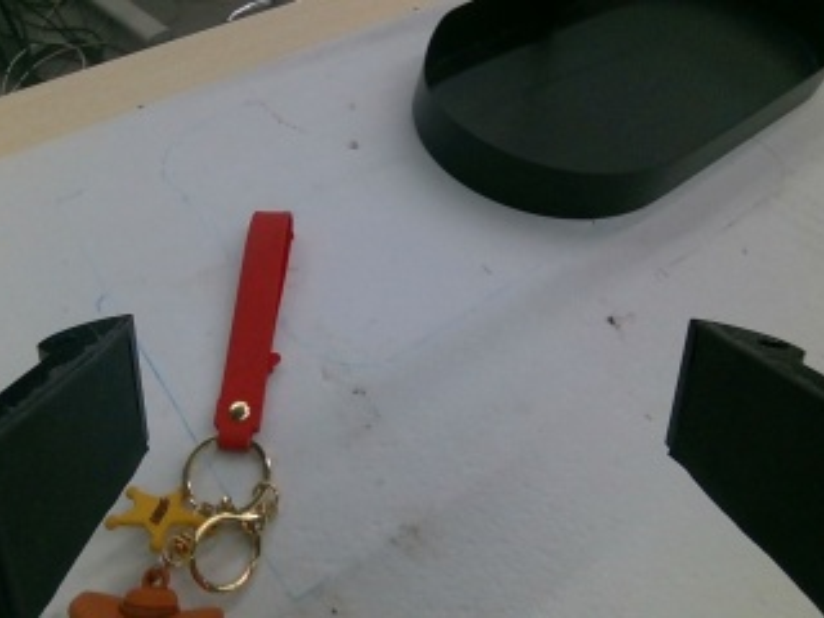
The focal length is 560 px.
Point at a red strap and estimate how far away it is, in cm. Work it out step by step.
Pixel: (248, 359)
Edges: (233, 326), (274, 333)
Size in pixels = √((274 − 233)² + (333 − 326)²) = 42 px
True size ≈ 1.6 cm
Depth = focal length × true size / size in pixels = 560 × 1.6 / 42 = 21.3 cm
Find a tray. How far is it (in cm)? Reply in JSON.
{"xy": [588, 96], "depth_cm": 32.7}
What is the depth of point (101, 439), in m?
0.08
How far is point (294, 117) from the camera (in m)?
0.31
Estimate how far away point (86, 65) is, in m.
1.39
